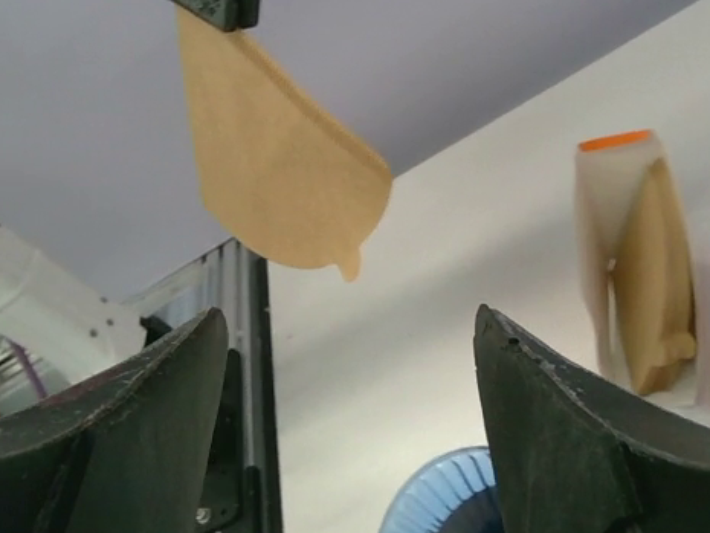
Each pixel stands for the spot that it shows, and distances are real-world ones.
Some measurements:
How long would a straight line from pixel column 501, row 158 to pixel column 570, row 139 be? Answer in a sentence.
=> From pixel column 501, row 158 to pixel column 570, row 139 it is 7.5 cm.
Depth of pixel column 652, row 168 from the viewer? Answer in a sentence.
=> Measured from the camera, pixel column 652, row 168 is 38.7 cm away.
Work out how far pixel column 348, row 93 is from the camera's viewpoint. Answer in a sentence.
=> Relative to the camera, pixel column 348, row 93 sits at a depth of 72.3 cm.
